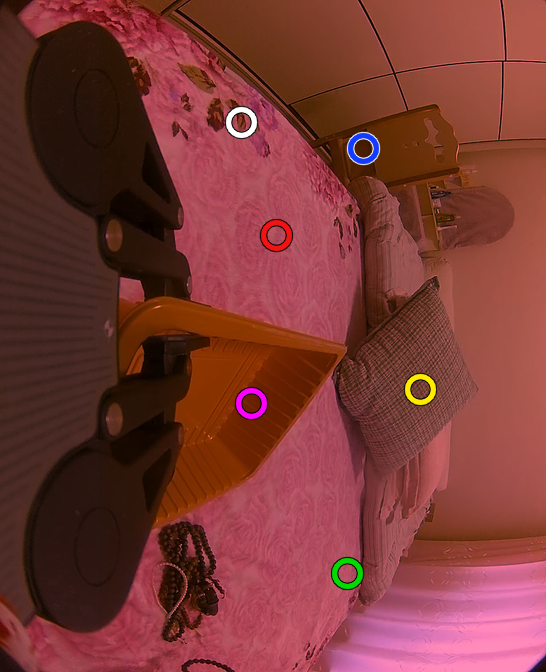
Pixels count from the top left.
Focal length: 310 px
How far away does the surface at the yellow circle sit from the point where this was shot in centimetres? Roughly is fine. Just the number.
72
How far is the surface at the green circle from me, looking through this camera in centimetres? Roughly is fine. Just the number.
77
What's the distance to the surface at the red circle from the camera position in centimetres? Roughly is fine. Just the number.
50
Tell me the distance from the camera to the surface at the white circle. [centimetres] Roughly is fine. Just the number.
42
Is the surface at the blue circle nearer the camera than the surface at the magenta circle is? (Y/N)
N
